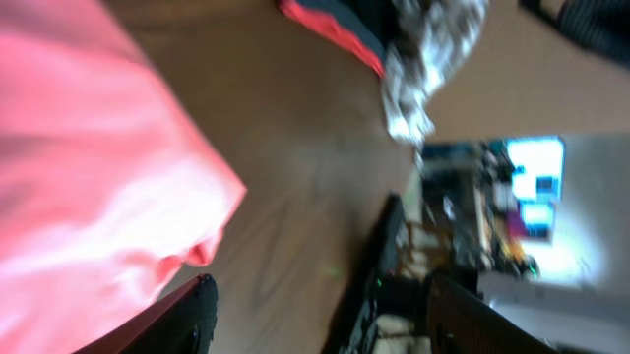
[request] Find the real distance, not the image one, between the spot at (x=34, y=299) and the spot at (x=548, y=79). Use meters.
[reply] Measured point to point, the spot at (x=34, y=299) and the spot at (x=548, y=79) are 0.868 m apart.
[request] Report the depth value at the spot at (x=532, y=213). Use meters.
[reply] The distance between the lens and the spot at (x=532, y=213) is 2.760 m.
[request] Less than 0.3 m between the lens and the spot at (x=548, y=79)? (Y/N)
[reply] N.
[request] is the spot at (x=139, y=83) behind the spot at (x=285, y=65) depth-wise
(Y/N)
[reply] N.
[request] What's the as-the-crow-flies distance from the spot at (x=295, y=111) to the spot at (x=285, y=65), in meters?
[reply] The distance from the spot at (x=295, y=111) to the spot at (x=285, y=65) is 0.049 m.
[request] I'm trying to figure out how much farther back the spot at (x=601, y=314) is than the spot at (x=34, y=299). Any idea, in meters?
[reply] From the viewpoint, the spot at (x=601, y=314) is farther than the spot at (x=34, y=299) by approximately 0.216 m.
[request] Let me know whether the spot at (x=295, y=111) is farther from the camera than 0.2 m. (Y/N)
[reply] Y.
